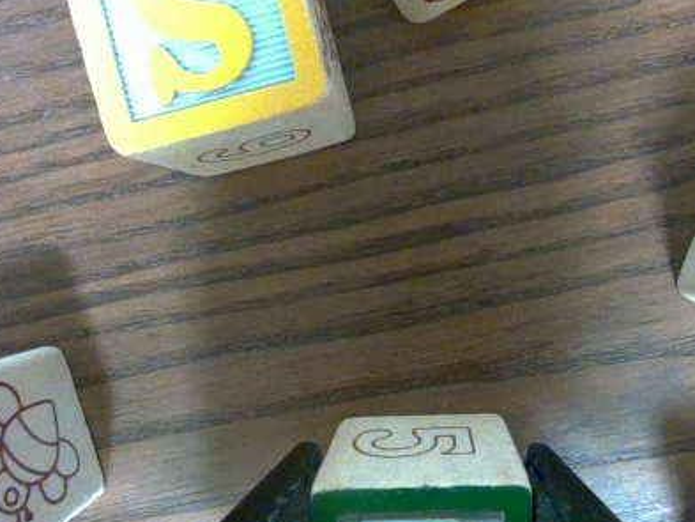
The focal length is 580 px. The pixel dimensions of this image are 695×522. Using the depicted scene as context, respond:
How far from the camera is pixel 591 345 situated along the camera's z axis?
100 millimetres

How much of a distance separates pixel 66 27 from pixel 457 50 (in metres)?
0.070

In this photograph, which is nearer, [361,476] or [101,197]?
[361,476]

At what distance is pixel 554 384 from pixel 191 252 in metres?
0.070

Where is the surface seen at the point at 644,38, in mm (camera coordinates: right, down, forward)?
(52, -39, 96)

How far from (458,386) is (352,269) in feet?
0.094

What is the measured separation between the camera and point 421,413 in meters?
0.104

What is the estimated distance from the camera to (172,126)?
7.7 centimetres

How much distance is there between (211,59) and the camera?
0.076 m

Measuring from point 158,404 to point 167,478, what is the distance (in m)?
0.014

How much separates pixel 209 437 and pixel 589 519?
0.231ft

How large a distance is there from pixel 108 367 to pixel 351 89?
0.068 meters

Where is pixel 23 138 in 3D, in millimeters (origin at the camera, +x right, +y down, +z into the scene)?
(-58, -22, 112)

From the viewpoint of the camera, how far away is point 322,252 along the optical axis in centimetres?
10.5

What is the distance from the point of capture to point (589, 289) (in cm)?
9.9

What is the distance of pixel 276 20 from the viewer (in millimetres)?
74

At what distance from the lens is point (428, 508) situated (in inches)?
2.85

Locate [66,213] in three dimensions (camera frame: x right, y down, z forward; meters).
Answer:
(-0.051, -0.009, 0.112)

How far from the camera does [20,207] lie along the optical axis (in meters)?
0.113

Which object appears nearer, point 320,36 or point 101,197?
point 320,36

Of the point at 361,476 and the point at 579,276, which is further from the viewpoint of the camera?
the point at 579,276
